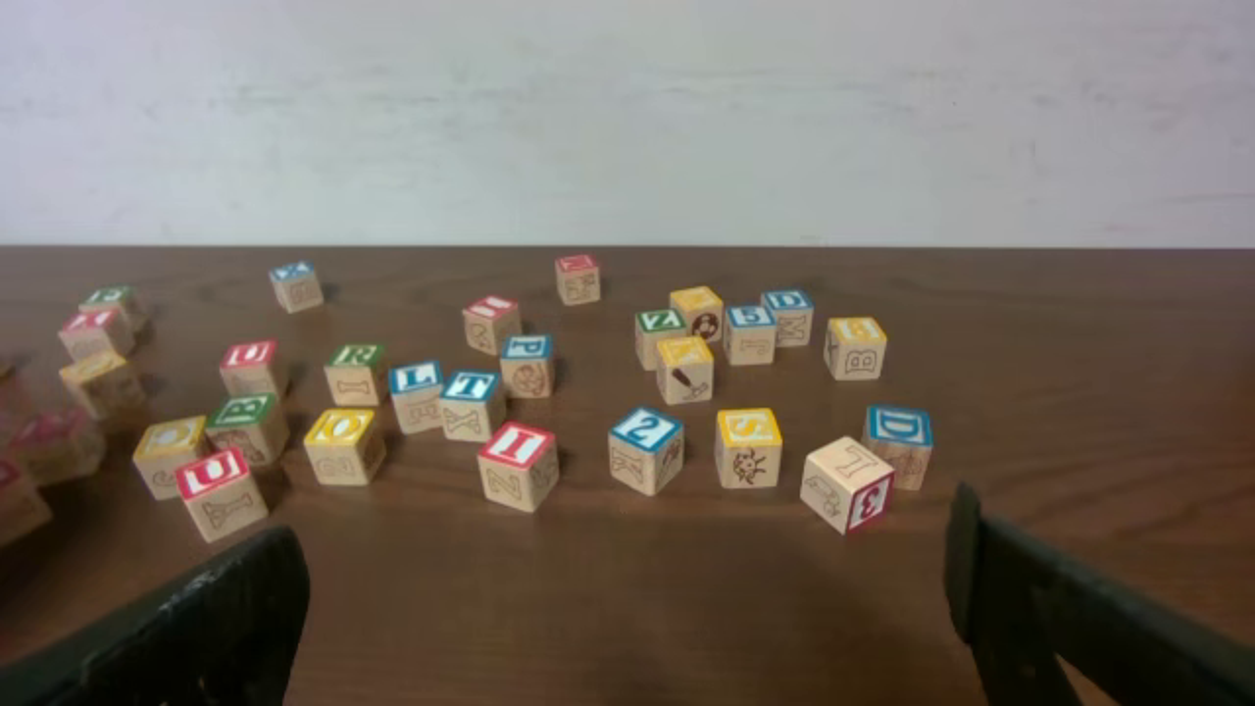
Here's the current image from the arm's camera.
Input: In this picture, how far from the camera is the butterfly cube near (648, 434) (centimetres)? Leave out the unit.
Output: 32.9
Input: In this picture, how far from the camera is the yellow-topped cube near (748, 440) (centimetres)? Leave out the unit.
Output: 32.2
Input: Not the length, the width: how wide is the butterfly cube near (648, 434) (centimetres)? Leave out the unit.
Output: 3.9
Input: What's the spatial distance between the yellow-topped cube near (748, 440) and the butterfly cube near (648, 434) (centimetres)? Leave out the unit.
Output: 5.1
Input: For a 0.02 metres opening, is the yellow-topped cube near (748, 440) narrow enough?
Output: No.
